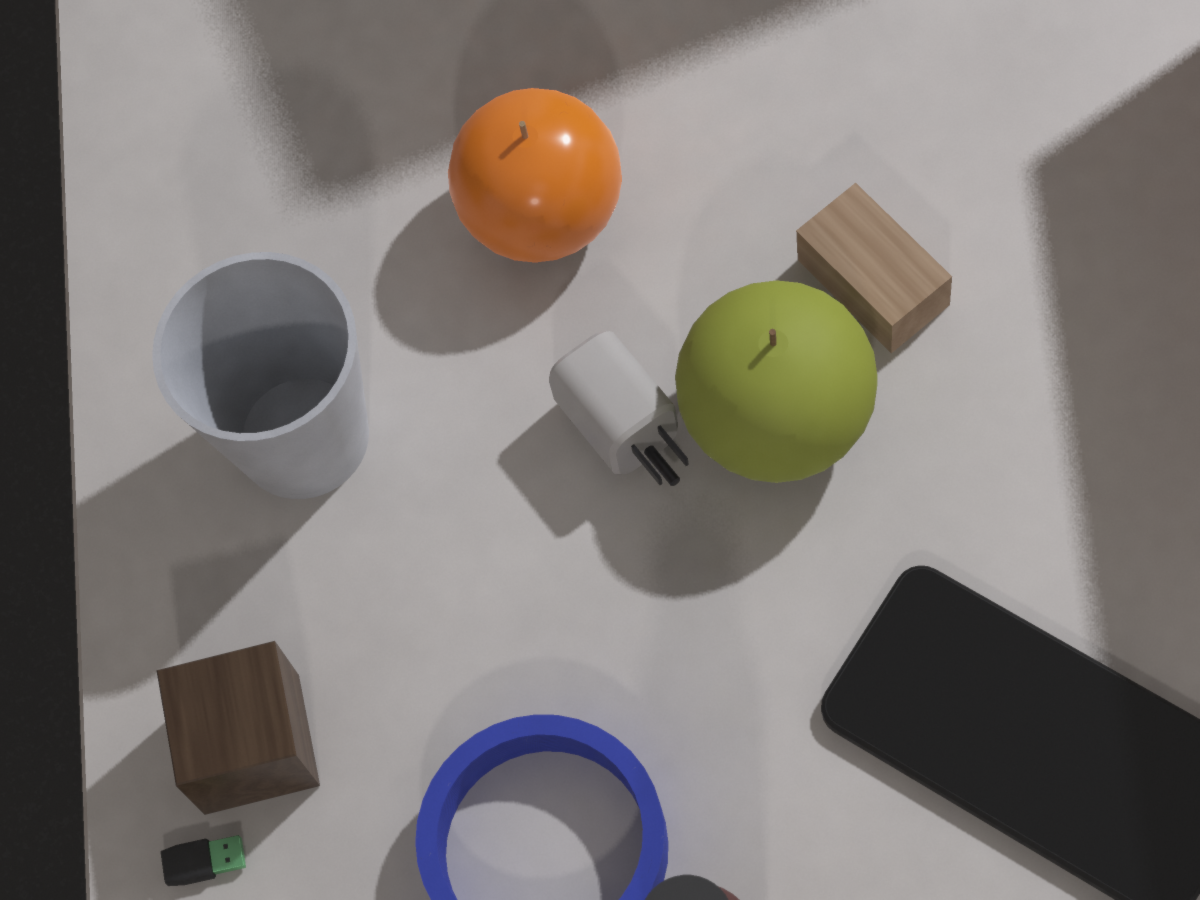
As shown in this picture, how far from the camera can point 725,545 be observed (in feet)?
3.227

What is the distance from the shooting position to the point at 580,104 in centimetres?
100.4

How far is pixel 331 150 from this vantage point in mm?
1066

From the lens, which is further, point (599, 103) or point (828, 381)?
point (599, 103)

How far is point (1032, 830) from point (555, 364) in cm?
25.3

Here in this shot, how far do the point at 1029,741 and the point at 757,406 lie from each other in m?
0.160

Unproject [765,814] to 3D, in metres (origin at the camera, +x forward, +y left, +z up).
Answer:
(0.942, -0.062, -0.136)

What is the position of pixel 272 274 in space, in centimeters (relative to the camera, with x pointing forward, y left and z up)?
(95.7, 12.4, 6.6)

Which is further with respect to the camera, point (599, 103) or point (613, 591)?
point (599, 103)

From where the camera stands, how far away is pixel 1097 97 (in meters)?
1.042

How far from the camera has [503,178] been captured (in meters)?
0.985

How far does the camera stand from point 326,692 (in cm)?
97.6

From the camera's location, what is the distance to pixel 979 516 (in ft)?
3.209

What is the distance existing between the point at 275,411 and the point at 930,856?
0.315 m

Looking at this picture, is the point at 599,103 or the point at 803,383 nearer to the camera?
the point at 803,383

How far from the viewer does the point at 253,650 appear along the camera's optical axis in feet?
3.075

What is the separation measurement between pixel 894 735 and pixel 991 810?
0.147ft

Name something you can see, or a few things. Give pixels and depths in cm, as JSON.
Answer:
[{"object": "USB stick", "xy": [201, 860], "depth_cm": 94.8}, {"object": "cube", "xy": [237, 728], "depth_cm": 92.6}]
